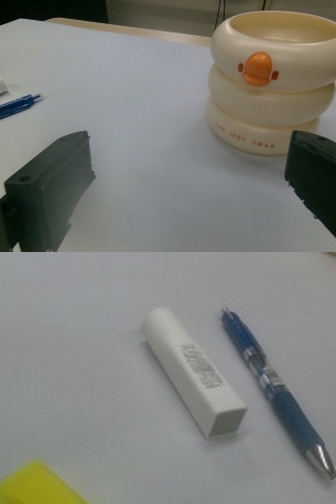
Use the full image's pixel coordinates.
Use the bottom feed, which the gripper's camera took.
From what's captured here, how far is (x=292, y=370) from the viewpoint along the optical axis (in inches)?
10.48

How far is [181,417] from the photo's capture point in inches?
8.43

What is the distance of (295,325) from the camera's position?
0.314 metres

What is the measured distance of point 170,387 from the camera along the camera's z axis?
0.231 m

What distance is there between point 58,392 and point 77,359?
0.031 meters

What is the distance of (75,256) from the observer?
342mm

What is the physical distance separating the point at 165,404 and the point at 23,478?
0.091 metres

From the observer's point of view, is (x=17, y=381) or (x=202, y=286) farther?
(x=202, y=286)

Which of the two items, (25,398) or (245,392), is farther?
(245,392)

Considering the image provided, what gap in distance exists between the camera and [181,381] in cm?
21.8

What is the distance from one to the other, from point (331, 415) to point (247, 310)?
11.2cm

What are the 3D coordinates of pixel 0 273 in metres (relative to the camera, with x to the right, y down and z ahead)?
(-0.129, -0.081, 0.299)

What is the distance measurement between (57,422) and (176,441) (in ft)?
0.195

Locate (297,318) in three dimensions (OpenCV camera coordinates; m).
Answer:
(0.098, -0.046, 0.324)

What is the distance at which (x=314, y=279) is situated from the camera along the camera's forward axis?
392 mm

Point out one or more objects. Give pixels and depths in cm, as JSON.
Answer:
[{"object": "white stick-shaped tube", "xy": [195, 372], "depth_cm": 21.3}, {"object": "blue pen", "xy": [273, 387], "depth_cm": 23.4}]

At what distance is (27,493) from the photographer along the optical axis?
146 millimetres

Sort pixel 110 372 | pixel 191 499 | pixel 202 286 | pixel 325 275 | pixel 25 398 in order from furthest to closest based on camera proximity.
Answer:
pixel 325 275
pixel 202 286
pixel 110 372
pixel 25 398
pixel 191 499
